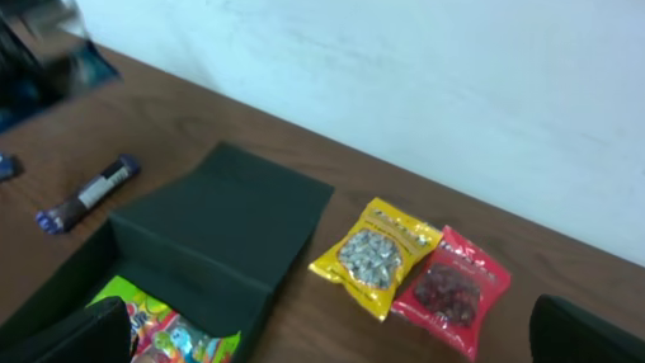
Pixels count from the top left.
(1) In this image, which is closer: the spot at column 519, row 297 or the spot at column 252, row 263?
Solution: the spot at column 252, row 263
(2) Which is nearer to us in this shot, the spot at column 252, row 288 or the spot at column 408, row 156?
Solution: The spot at column 252, row 288 is nearer.
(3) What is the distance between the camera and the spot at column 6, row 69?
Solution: Roughly 0.315m.
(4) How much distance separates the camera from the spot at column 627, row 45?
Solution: Roughly 0.515m.
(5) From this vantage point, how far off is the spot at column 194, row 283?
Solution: 0.468m, roughly.
